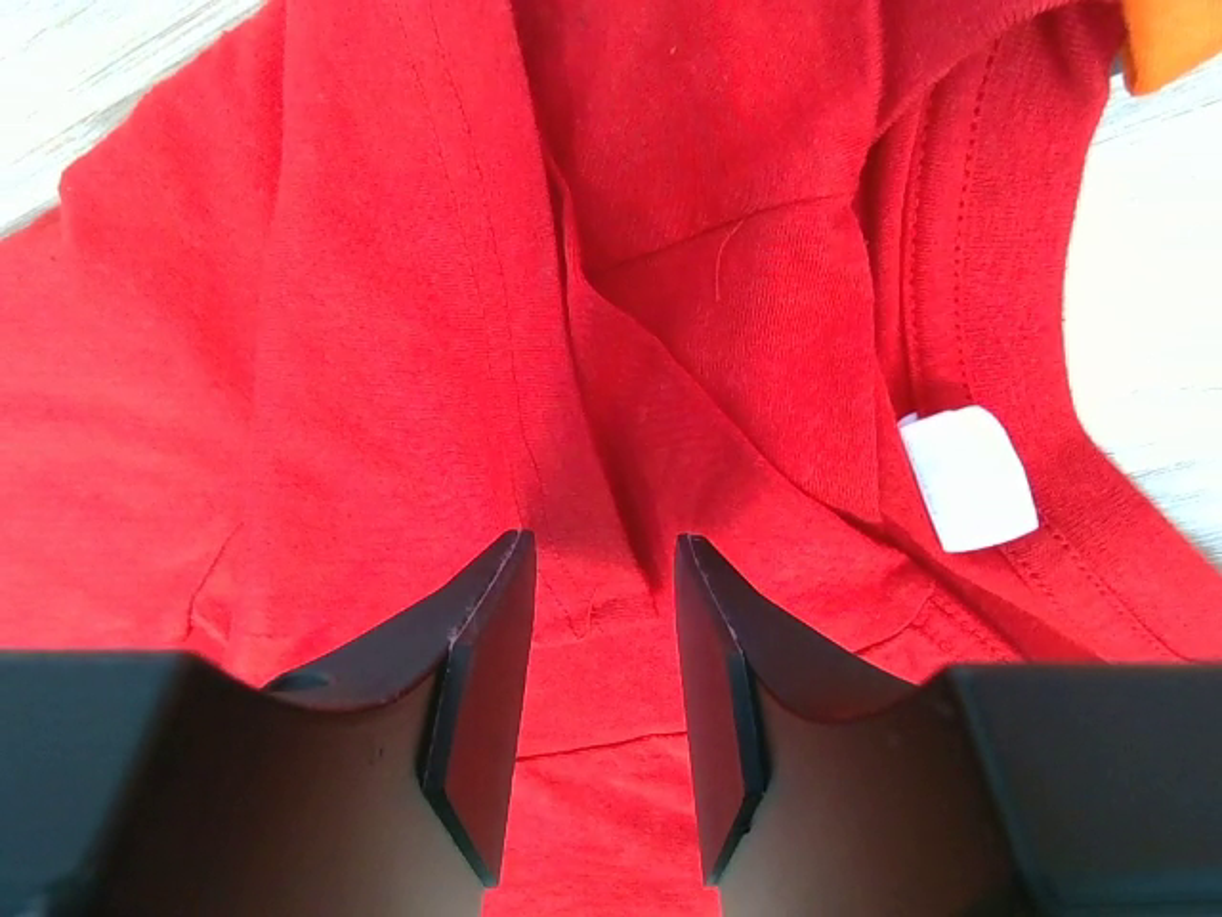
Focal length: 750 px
The white label measures 0.02 metres across.
